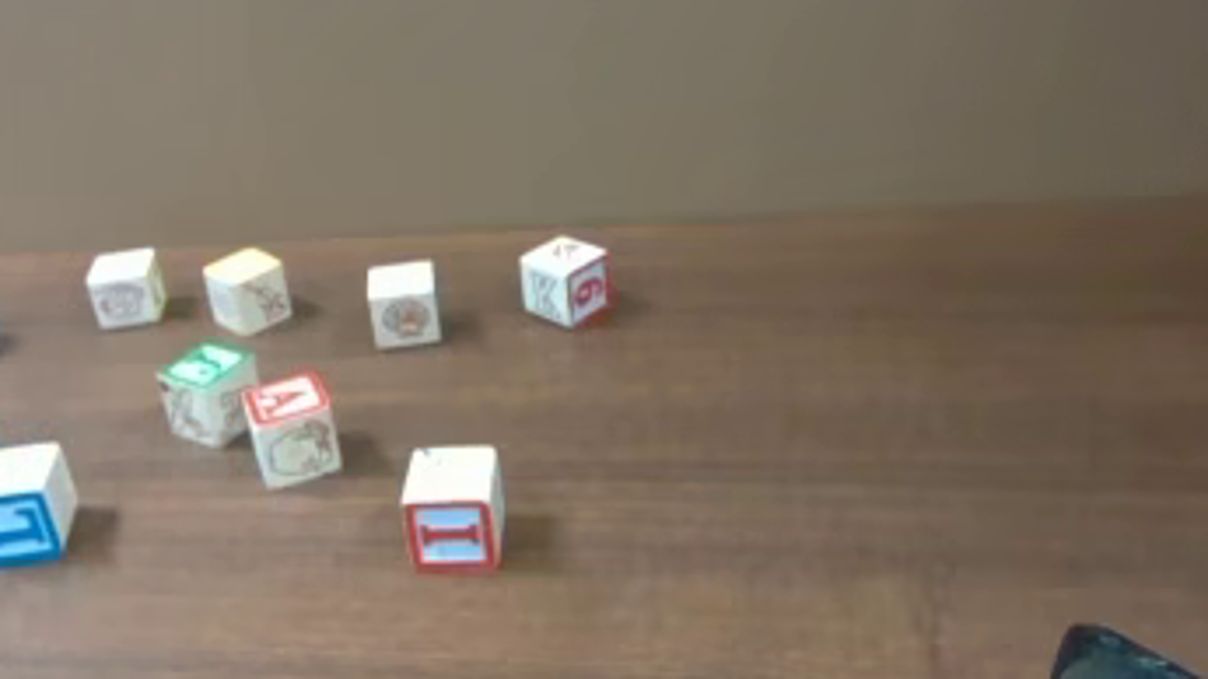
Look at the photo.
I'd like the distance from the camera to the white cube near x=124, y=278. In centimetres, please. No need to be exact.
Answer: 57 cm
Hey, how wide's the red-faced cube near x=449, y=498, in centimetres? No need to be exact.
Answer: 3 cm
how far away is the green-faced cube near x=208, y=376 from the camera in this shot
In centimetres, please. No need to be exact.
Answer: 46 cm
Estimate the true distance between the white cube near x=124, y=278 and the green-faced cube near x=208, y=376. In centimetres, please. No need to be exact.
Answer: 13 cm
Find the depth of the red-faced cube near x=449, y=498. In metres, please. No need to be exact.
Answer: 0.37 m
